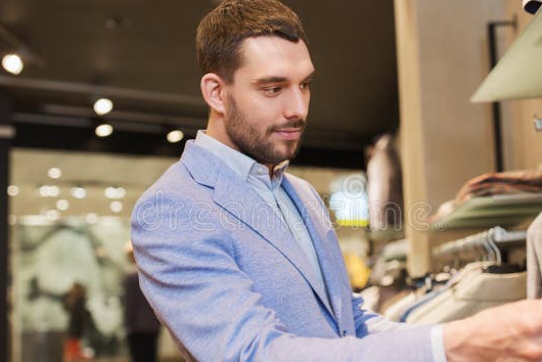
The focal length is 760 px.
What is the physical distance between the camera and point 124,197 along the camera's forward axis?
9881mm

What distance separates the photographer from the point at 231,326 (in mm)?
1130

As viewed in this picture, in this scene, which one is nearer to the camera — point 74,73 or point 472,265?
point 472,265

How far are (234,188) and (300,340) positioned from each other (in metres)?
0.46

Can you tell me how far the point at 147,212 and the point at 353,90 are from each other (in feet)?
24.8

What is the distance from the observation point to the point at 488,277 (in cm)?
208

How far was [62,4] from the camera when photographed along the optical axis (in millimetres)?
5880

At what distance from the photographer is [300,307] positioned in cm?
136

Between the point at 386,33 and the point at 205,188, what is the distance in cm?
554

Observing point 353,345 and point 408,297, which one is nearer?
point 353,345

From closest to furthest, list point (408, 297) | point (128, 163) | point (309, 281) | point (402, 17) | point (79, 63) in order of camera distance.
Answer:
point (309, 281)
point (408, 297)
point (402, 17)
point (79, 63)
point (128, 163)

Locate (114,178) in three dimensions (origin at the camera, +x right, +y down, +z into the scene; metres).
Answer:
(-2.02, -0.03, 9.83)

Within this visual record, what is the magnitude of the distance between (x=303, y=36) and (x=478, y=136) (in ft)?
8.36

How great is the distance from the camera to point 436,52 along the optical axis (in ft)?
13.0

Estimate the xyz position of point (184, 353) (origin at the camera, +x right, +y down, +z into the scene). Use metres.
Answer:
(-0.16, 0.31, 1.37)

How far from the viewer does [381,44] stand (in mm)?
7031

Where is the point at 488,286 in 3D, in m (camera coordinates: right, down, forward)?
(0.60, 0.29, 2.07)

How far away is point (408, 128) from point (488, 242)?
7.28 ft

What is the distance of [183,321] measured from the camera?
1.20 metres

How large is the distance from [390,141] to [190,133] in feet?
15.7

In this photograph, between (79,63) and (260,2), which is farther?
(79,63)

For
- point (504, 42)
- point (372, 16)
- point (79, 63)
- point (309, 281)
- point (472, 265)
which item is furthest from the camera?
point (79, 63)

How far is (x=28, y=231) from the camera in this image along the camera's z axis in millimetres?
9147
